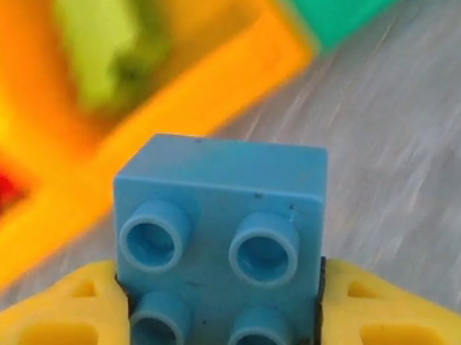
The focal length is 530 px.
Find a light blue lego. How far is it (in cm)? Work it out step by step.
Pixel: (220, 217)
Edge pixels: (119, 279), (320, 279)
Span in the image = 320 − 119 = 201 px
Real span ≈ 3.1 cm
Depth = focal length × real span ÷ span in the image = 530 × 3.1 ÷ 201 = 8.2 cm
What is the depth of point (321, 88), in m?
0.249
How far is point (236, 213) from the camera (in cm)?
7.8
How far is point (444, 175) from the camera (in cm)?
22.5
